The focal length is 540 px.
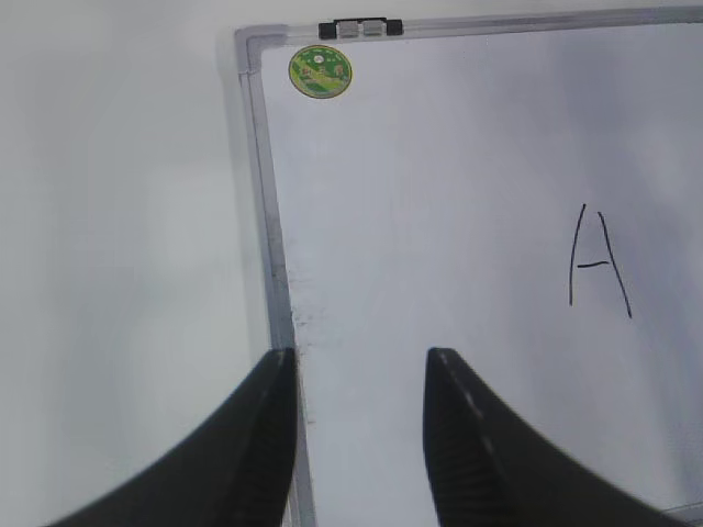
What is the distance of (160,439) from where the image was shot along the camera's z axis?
1.199 feet

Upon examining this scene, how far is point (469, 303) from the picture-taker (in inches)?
16.40

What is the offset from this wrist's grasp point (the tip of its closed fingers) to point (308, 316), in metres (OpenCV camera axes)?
(-0.035, 0.017, 0.281)

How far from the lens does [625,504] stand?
6.6 cm

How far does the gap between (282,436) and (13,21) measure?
50.0 centimetres

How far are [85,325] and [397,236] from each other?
0.24m

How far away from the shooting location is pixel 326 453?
37.1 centimetres

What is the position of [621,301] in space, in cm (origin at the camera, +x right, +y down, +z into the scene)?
(21.3, 4.4, 43.1)

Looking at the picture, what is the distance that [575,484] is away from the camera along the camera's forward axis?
7.0 cm

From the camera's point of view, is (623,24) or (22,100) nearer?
(22,100)

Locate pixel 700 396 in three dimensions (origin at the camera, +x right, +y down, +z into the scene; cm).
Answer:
(26.4, 11.5, 41.3)

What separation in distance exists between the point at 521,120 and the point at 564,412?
24.5 cm

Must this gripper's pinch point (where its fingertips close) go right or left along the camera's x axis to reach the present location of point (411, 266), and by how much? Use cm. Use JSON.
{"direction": "right", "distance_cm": 4.4}

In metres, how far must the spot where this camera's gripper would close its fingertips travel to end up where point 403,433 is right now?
0.28

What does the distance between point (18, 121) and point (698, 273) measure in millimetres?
559

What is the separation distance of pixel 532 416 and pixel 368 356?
0.413 feet

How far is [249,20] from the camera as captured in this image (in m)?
0.48

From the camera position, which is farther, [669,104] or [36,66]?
[669,104]

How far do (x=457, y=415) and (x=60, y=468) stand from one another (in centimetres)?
35.4

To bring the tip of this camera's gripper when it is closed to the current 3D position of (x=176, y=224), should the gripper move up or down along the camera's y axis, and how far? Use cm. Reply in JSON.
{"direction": "up", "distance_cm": 5.2}

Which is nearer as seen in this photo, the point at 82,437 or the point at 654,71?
the point at 82,437

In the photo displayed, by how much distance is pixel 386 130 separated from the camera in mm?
459

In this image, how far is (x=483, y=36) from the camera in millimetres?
501

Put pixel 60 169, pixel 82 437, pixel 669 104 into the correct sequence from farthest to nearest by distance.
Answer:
pixel 669 104 > pixel 60 169 > pixel 82 437

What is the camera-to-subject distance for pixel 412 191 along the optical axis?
0.44 metres

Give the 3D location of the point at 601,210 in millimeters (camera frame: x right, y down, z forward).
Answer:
(209, -30, 455)

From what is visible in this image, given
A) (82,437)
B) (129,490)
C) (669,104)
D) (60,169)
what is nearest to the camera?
(129,490)
